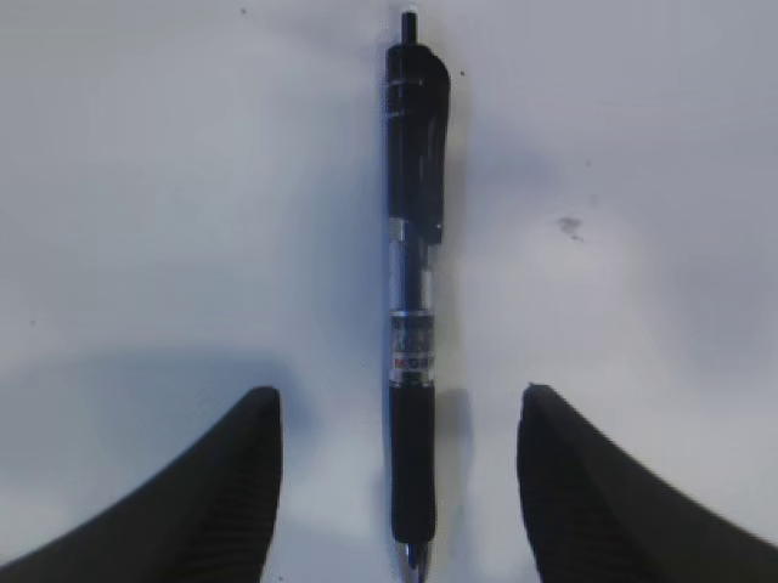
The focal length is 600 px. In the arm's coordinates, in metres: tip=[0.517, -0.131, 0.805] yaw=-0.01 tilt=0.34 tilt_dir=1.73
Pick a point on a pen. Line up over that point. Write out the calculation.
Pen: at (413, 329)
Where the gripper would land: (404, 402)
Gap right in the image ≈ 0.002 m
Gap up in the image ≈ 0.017 m
Image right, in the arm's axes = (cos(yaw), sin(yaw)) = (cos(-0.01), sin(-0.01)) = (1.000, -0.010)
Image up, in the arm's axes = (-sin(yaw), cos(yaw)) = (0.010, 1.000)
Move = gap right × image right + gap up × image up = 0.002 × (1.000, -0.010) + 0.017 × (0.010, 1.000) = (0.002, 0.017) m
New position = tip + move = (0.517, -0.131) + (0.002, 0.017) = (0.519, -0.114) m
Distance to move = √(0.002² + 0.017²) = 0.017 m
Lined up before the move (within 0.02 m)? 0.017 < 0.02, so yes
